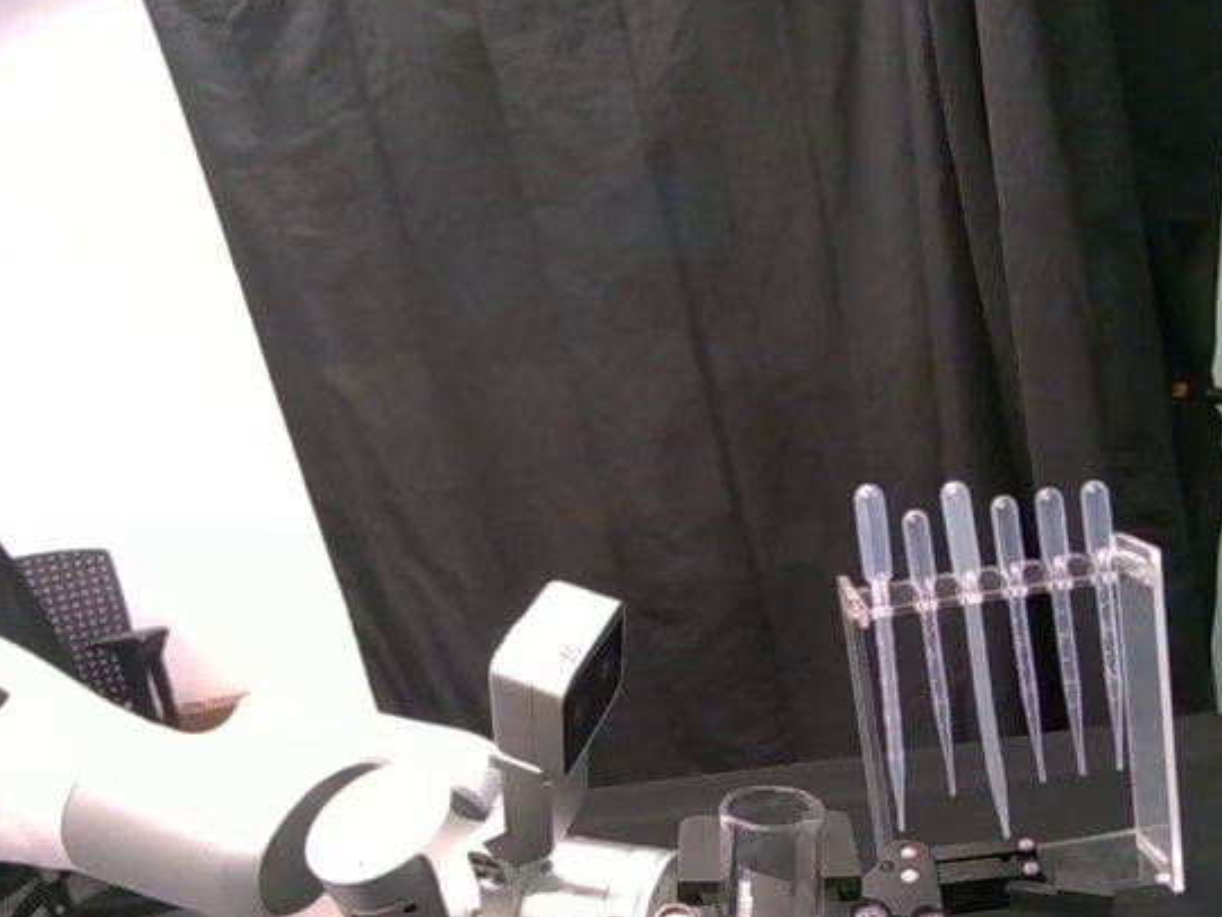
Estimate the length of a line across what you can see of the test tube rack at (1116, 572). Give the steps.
Real span ≈ 16.1 cm
Edge pixels: (855, 700), (1168, 678)
Span in pixels = √((1168 − 855)² + (700 − 678)²) = 314 px
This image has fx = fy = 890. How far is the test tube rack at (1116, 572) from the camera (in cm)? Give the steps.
Depth = focal length × real span / span in pixels = 890 × 16.1 / 314 = 45.6 cm
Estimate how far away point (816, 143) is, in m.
1.052
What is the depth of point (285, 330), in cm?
136.6
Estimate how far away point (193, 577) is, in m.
2.426
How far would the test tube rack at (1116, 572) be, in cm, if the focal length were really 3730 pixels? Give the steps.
Depth = focal length × real span / span in pixels = 3730 × 16.1 / 314 = 191.3 cm
